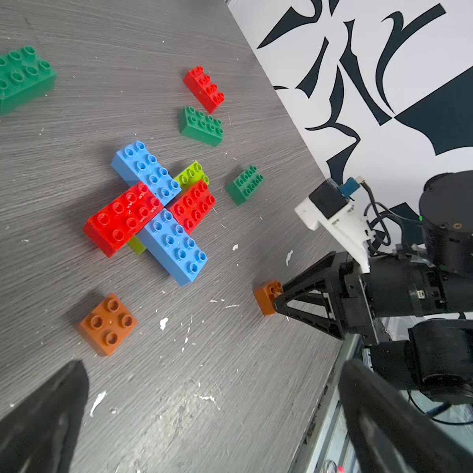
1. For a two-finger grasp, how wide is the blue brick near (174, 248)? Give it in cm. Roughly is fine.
around 4 centimeters
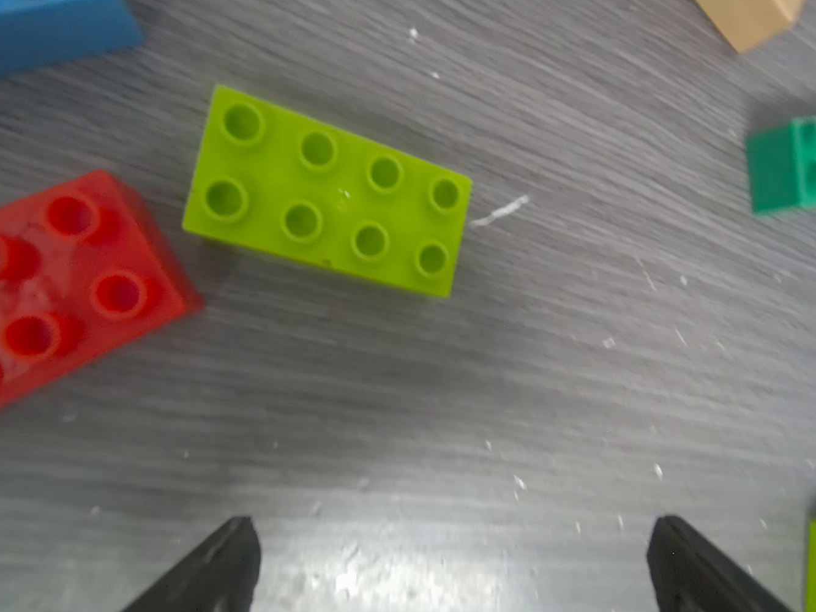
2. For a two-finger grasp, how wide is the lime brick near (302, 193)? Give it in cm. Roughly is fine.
around 3 centimeters
